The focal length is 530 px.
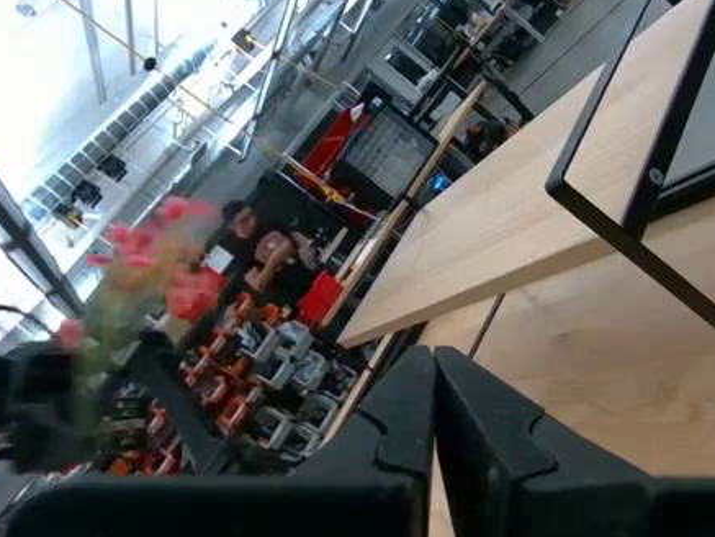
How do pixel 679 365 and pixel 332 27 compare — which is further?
pixel 332 27

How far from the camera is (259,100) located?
3.85 m

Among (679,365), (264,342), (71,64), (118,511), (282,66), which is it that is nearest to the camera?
(118,511)

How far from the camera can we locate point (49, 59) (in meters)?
2.84

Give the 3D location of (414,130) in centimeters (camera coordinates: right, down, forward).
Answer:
(29.6, -70.6, 272.4)

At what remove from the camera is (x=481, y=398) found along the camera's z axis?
0.252 ft

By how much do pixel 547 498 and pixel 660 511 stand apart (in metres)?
0.02

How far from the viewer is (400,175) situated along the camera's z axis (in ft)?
8.62

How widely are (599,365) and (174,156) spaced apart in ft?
11.92

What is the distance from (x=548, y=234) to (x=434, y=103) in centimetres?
330.1

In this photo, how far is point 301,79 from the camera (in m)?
3.97

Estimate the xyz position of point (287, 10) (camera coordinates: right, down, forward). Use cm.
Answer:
(-51.1, -188.6, 393.0)

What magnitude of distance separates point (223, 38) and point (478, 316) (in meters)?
3.70

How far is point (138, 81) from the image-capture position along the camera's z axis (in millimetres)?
3571

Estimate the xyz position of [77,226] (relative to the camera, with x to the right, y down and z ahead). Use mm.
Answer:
(-1786, -266, 3462)

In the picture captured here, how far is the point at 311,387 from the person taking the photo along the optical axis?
2.31 meters

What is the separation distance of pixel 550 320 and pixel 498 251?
0.24 metres

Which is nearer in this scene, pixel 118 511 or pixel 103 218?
pixel 118 511

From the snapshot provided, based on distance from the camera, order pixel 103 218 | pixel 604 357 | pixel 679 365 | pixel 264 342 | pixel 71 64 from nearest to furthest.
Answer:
pixel 679 365
pixel 604 357
pixel 264 342
pixel 71 64
pixel 103 218

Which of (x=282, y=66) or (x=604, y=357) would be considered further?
(x=282, y=66)

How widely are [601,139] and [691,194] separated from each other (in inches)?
8.78

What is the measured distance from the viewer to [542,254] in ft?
0.84

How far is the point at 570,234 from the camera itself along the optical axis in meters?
0.24
